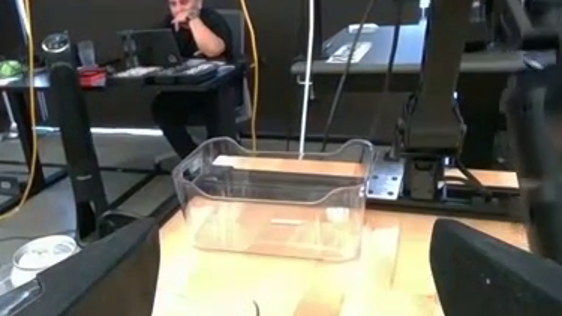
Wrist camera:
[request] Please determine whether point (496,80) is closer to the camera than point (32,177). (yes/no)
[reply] yes
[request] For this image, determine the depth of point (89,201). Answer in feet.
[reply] approx. 7.7 feet
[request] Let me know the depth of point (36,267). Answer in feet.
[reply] approx. 1.3 feet
